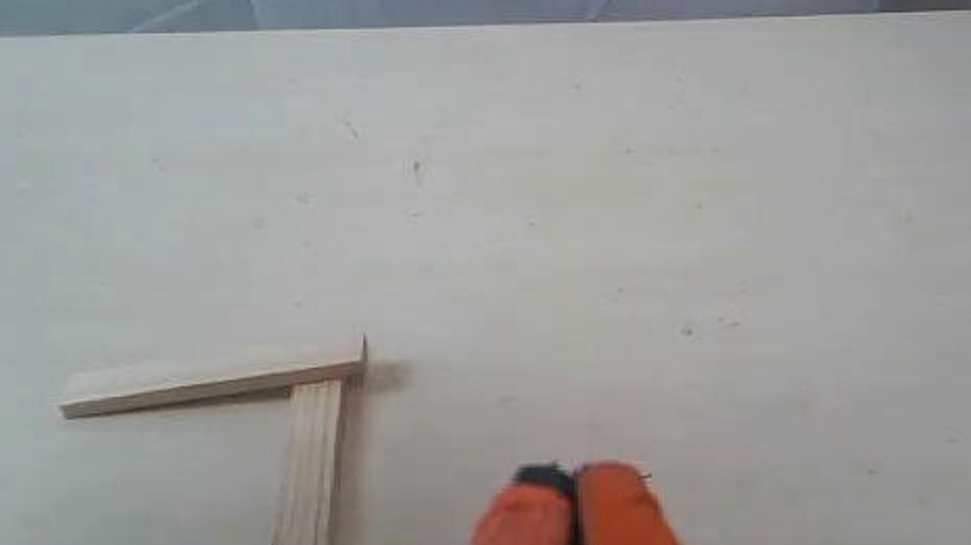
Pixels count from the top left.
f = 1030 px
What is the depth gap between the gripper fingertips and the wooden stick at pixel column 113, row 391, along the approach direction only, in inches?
9.8 inches
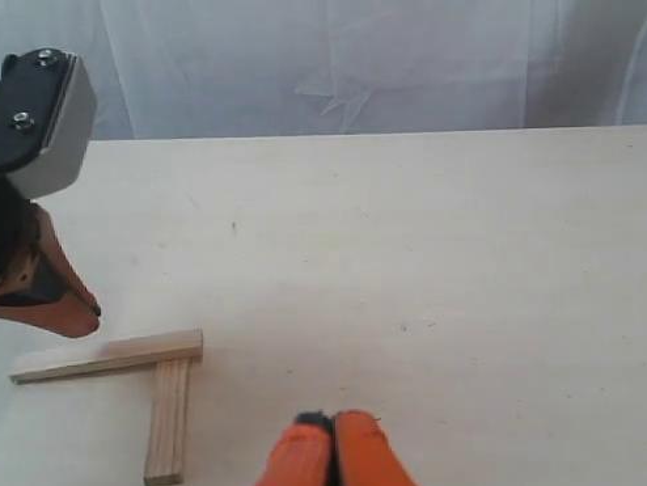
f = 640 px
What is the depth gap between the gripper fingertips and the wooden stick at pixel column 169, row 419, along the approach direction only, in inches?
7.9 inches
